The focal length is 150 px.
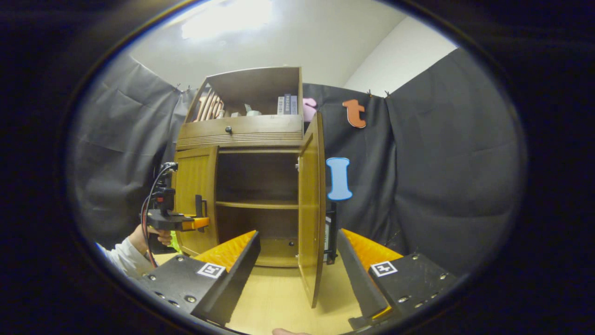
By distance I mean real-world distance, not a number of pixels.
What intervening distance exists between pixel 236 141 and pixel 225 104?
728 mm

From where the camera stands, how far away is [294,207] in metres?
0.512

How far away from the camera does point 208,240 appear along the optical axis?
15.85 inches

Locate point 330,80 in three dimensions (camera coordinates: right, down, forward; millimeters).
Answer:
(579, -1835, 2172)

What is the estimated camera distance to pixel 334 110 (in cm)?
102.3

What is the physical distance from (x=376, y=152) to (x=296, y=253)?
2.882 feet

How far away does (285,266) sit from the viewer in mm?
505

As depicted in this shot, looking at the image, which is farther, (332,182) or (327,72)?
(327,72)

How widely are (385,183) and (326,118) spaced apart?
664mm

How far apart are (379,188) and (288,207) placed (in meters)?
0.695

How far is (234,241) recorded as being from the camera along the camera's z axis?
117 millimetres

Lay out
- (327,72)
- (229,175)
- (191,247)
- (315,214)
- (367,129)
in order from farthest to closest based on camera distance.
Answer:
(327,72) > (367,129) > (229,175) > (191,247) > (315,214)

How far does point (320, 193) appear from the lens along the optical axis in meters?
0.226

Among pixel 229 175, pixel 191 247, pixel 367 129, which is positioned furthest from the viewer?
pixel 367 129

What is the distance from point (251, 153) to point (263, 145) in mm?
62

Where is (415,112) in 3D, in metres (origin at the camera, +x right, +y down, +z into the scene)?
(0.862, -0.482, 0.755)

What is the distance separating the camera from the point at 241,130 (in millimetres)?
533

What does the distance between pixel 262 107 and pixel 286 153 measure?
0.642m

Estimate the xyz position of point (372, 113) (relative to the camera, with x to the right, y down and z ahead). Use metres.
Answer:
(0.608, -0.532, 1.031)

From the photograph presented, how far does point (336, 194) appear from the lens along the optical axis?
908mm

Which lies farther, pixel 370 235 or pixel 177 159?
pixel 370 235

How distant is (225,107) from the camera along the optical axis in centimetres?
96.1

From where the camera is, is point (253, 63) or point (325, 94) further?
point (253, 63)
